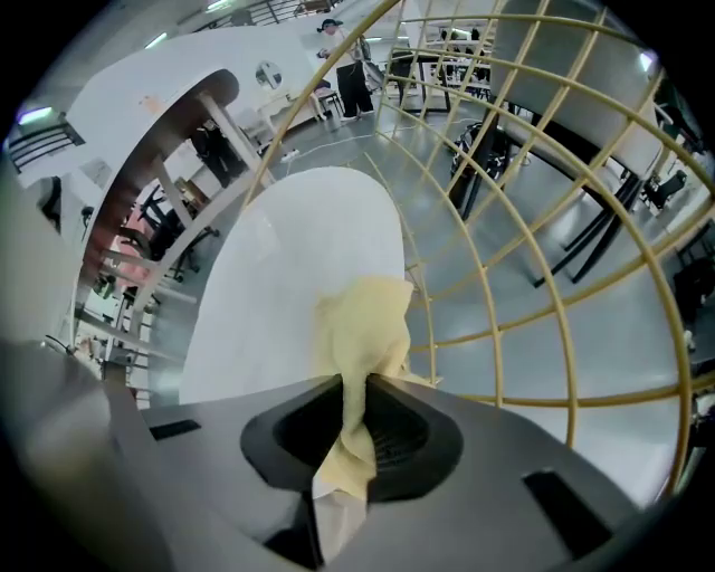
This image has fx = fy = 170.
**Question:** How far away does the point at x=297, y=225 sit from the point where this was shot? Answer in a sentence.
**Answer:** The distance from the camera to the point at x=297, y=225 comes out to 21.2 centimetres.

**Question:** Which of the point at x=350, y=419 and the point at x=261, y=174 is at the front, depth-wise? Answer in a sentence.
**Answer:** Between the point at x=350, y=419 and the point at x=261, y=174, the one more in the foreground is the point at x=350, y=419.

**Question:** Give me the range from the camera to the pale yellow cloth at pixel x=363, y=334. Answer in a sentence.
**Answer:** In camera coordinates, the pale yellow cloth at pixel x=363, y=334 has a depth of 10.6 centimetres.

**Question:** Say the depth of the point at x=340, y=148. Answer in a sentence.
**Answer:** The estimated depth of the point at x=340, y=148 from the camera is 141.0 centimetres.

**Question:** Say the depth of the point at x=359, y=435. Answer in a sentence.
**Answer:** The depth of the point at x=359, y=435 is 9.5 centimetres.

**Question:** Quick one: the point at x=362, y=359 nearer the lens than the point at x=477, y=197? (yes/no)
**Answer:** Yes

**Question:** Between the point at x=261, y=174 and the pale yellow cloth at pixel x=363, y=334, how far is it? Answer in a sentence.
**Answer:** The pale yellow cloth at pixel x=363, y=334 and the point at x=261, y=174 are 32.8 centimetres apart.

